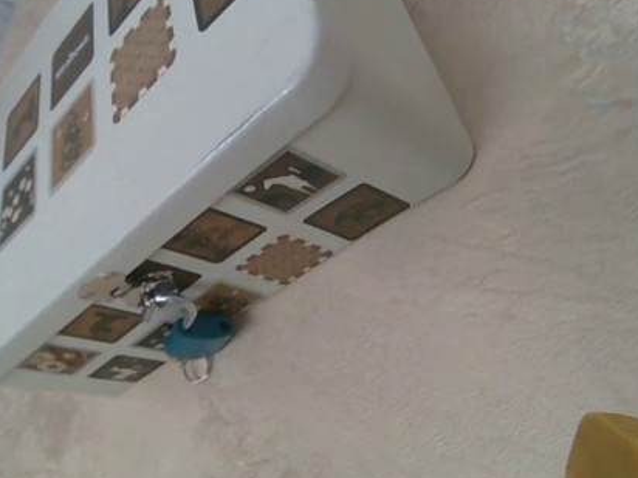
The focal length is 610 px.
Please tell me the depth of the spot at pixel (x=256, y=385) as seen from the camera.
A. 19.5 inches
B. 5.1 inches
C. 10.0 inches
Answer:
C
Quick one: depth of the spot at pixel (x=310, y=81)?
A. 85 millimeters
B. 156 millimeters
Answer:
B
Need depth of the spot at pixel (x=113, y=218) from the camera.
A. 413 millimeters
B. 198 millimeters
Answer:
B
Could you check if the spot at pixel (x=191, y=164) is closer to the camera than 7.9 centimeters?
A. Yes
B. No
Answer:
B
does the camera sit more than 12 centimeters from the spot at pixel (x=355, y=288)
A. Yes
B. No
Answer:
A
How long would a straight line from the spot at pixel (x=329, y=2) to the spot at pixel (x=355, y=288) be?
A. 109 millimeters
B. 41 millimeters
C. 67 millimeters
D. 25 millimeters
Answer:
A
